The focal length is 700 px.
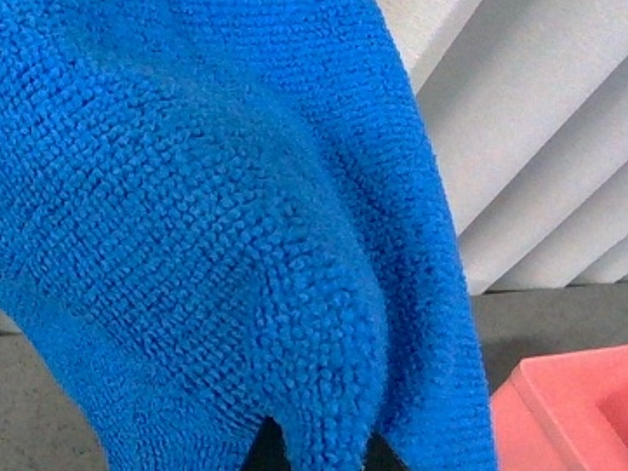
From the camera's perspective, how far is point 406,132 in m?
0.142

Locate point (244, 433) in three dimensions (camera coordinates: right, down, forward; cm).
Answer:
(-1.0, 2.7, 9.4)

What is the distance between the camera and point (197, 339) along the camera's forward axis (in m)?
0.097

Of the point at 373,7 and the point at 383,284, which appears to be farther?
the point at 373,7

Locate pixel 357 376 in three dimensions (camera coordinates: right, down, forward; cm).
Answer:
(0.5, 1.7, 8.3)

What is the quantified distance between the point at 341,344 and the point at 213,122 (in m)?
0.038

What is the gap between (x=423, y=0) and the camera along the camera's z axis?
0.416 metres

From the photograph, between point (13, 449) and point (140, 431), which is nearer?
point (140, 431)

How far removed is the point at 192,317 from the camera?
97 mm

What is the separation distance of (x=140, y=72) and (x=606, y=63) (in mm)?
495

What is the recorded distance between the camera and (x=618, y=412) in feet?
2.545

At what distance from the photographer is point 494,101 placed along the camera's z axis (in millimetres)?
535

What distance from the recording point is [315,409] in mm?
81

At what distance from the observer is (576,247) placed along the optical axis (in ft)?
2.648

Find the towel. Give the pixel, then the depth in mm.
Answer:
[193,244], 95 mm

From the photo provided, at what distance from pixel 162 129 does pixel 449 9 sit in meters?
0.356

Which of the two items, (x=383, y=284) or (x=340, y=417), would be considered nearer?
(x=340, y=417)

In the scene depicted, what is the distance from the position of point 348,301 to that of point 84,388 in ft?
0.203
